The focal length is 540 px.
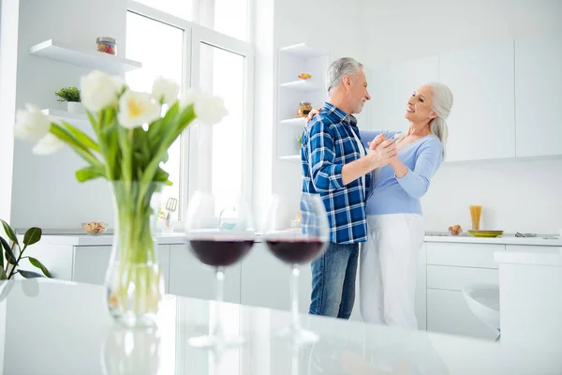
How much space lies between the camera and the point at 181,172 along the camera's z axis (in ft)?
13.4

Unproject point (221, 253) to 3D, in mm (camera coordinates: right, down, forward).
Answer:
(-80, 89, 733)

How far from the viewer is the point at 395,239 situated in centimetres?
205

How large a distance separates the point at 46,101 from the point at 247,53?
1.98 m

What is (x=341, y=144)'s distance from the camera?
7.05 feet

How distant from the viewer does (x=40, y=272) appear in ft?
9.11

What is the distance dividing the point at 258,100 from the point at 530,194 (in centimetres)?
237

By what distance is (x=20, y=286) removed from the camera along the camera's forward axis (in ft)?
4.02

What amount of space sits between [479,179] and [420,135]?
268 centimetres

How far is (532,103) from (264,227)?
12.8 feet

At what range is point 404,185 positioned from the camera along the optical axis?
6.50 ft

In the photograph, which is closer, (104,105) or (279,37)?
(104,105)

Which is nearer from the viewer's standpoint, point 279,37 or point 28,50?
point 28,50

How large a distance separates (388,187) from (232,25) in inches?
117

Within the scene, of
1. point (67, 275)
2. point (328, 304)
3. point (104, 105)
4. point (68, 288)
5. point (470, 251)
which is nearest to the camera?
point (104, 105)

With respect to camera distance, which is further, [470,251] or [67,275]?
[470,251]

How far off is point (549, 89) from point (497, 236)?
116cm

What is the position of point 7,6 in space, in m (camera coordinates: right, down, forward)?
(-1.52, -1.00, 3.01)

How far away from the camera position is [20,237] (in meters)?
2.76

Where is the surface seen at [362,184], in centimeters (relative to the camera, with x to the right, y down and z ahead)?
(33, -1, 217)

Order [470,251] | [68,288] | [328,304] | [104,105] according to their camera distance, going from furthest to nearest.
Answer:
1. [470,251]
2. [328,304]
3. [68,288]
4. [104,105]

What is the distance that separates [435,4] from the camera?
5.08m

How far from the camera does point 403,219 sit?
207 cm
